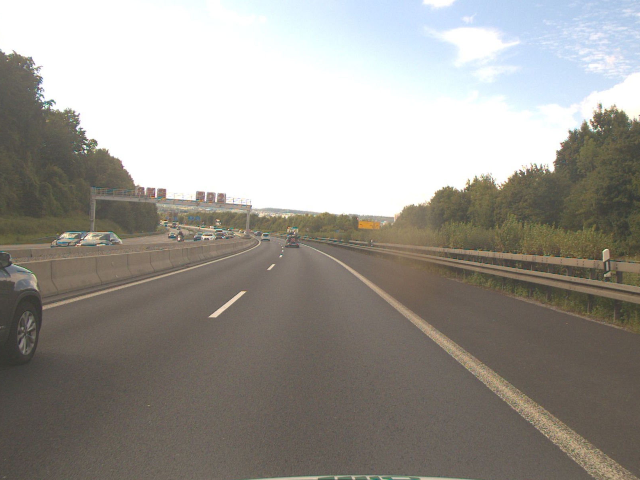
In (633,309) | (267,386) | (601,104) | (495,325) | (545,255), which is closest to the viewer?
(267,386)

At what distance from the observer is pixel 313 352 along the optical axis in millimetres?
8561

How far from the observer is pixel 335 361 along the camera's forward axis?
8.04m

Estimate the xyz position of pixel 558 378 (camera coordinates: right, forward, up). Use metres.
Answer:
(2.64, 7.10, -1.46)

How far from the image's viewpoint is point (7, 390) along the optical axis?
253 inches

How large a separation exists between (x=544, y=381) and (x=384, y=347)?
8.77ft

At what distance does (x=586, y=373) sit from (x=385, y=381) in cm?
247

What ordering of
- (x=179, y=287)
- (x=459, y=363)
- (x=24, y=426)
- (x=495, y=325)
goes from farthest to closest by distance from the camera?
(x=179, y=287) > (x=495, y=325) > (x=459, y=363) > (x=24, y=426)

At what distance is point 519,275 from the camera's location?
18993mm

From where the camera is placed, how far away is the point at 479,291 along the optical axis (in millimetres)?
18931

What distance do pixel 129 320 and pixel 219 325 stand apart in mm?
1859

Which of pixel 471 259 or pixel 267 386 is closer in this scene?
pixel 267 386

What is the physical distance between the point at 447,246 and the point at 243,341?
875 inches

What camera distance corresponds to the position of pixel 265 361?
25.9 ft

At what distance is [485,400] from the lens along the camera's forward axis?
6113 mm

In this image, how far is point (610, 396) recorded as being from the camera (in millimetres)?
6318

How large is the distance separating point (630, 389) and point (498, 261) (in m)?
16.9

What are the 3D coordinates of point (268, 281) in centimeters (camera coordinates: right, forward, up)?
(-178, 2222, -135)

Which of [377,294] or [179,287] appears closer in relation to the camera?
[377,294]

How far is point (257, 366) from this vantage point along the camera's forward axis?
771 centimetres

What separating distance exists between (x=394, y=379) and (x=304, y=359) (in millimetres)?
1489

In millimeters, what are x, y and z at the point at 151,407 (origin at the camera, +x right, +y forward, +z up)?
(-1517, 5858, -1434)

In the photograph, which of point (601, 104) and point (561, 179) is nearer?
point (561, 179)
